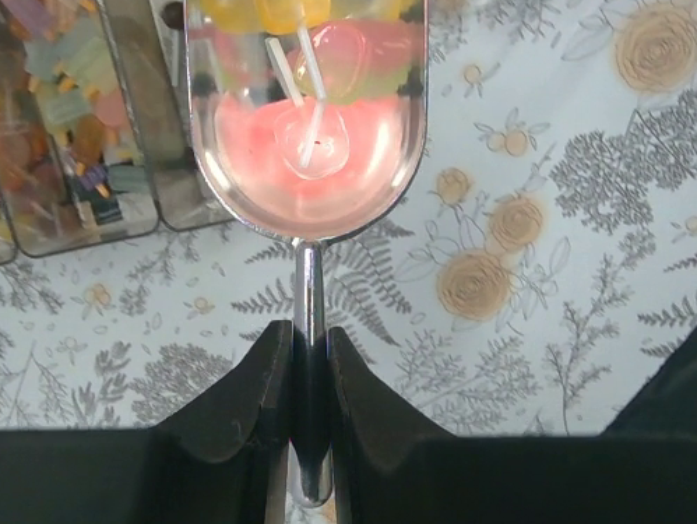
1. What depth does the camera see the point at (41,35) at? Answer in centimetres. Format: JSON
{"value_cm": 28.0}
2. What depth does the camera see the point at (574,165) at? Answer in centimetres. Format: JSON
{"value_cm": 29.3}
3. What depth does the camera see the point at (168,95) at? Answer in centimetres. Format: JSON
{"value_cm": 29.3}
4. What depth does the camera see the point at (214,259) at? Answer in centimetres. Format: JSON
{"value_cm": 31.8}
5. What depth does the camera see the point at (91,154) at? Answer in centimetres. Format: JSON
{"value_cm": 30.0}
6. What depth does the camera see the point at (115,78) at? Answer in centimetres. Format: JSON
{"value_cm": 28.5}
